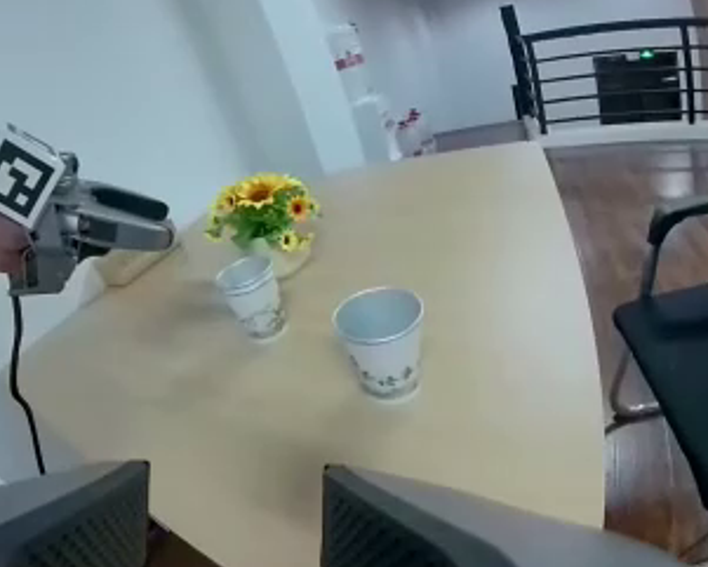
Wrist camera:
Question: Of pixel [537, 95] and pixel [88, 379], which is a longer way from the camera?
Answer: pixel [537, 95]

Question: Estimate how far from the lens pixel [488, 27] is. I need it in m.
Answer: 4.794m

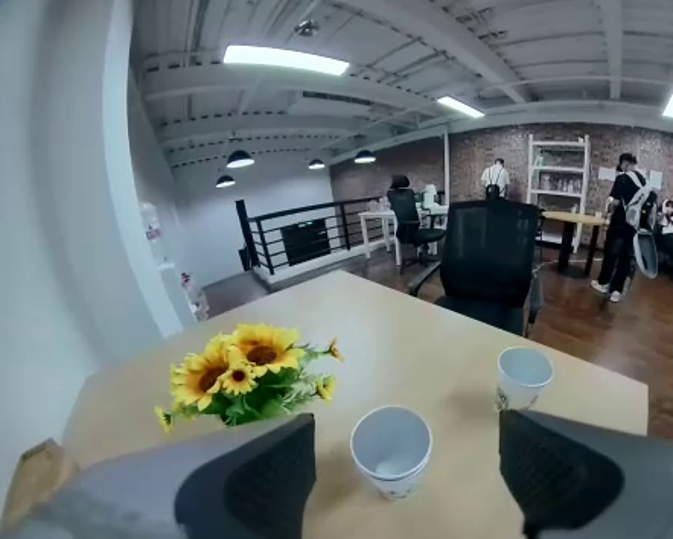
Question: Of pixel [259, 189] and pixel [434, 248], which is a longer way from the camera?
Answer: pixel [259, 189]

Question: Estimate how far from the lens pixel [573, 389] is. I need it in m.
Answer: 0.205m

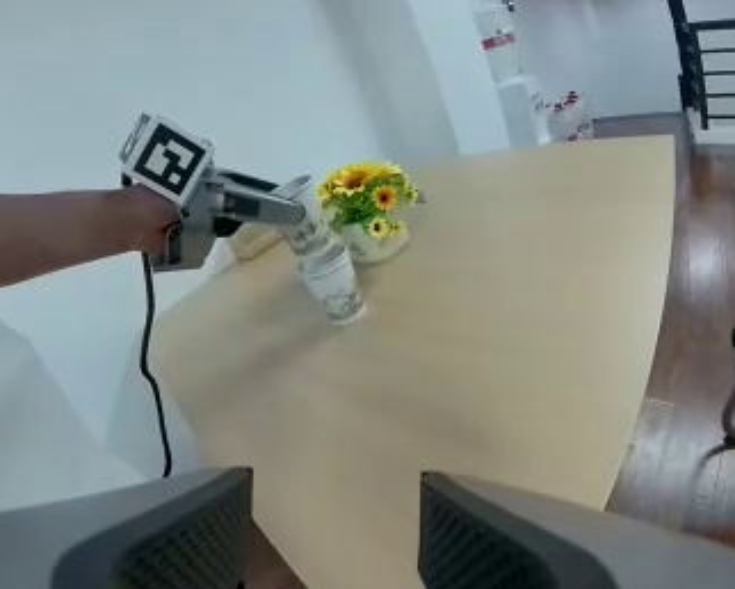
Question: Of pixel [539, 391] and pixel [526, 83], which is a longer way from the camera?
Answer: pixel [526, 83]

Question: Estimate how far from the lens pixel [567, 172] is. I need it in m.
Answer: 0.639m

